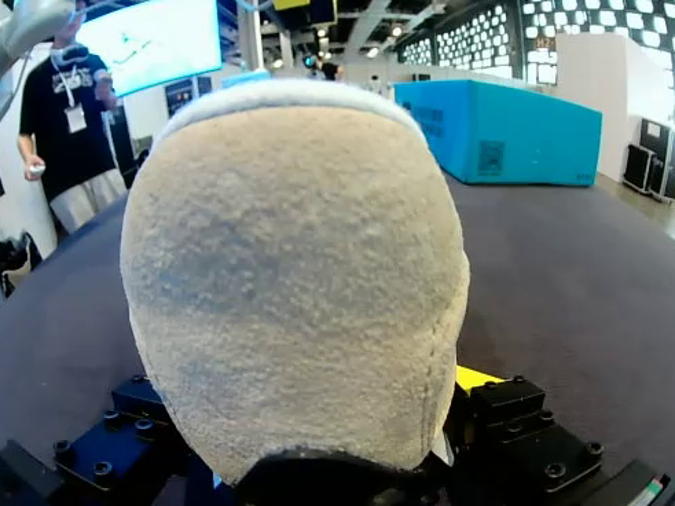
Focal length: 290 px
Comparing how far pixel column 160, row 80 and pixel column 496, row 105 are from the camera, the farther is pixel column 160, row 80.
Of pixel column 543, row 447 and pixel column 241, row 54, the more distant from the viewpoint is pixel column 241, row 54.
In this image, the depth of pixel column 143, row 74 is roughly 1.25 m.
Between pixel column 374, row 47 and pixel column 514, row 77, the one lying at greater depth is pixel column 374, row 47.
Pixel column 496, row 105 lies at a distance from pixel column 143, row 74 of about 1.93 m.
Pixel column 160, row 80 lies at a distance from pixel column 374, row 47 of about 5.49 m.
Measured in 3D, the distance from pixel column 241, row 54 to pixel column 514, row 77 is 4.90 m.
